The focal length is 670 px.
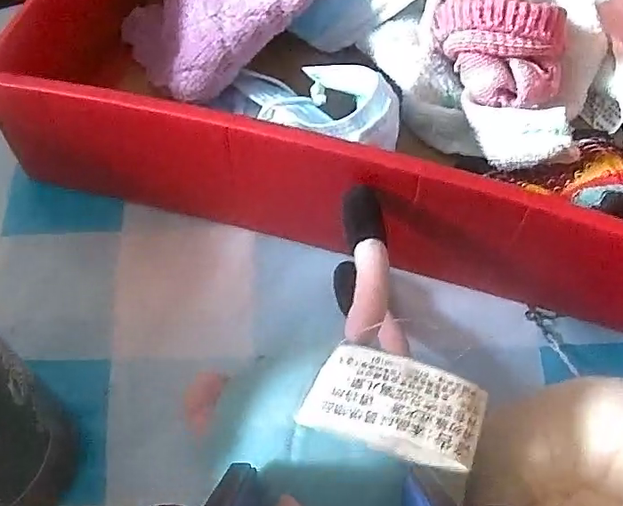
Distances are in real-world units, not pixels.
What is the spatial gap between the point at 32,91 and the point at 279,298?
120mm

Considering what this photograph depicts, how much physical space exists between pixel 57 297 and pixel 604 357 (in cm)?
21.8

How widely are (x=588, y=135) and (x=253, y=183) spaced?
0.150 meters

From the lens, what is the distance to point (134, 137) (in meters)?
0.226

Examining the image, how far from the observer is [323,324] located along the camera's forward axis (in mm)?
249

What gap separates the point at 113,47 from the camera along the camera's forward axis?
297mm

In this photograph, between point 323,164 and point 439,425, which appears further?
point 323,164

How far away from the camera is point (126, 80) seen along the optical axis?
0.298 m

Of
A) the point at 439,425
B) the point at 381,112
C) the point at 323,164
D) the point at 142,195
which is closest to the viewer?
the point at 439,425

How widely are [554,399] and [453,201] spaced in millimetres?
69

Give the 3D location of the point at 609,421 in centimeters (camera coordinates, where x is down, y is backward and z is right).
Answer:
(4.7, -17.3, 8.5)

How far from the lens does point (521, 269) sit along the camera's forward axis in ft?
0.756

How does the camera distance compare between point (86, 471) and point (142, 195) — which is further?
point (142, 195)

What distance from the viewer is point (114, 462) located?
221 millimetres

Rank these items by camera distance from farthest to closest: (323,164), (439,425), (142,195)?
(142,195)
(323,164)
(439,425)

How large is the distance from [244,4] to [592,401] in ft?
0.666

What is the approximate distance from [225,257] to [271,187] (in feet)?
0.140

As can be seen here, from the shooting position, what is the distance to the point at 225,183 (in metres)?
0.238

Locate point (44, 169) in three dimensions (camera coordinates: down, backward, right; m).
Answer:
(-0.037, -0.264, -0.112)

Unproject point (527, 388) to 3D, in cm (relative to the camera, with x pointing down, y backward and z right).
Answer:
(5.0, -23.9, 8.2)

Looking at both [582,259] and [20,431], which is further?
[582,259]

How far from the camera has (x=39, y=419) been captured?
0.586 feet

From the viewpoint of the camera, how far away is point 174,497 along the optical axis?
0.217 meters
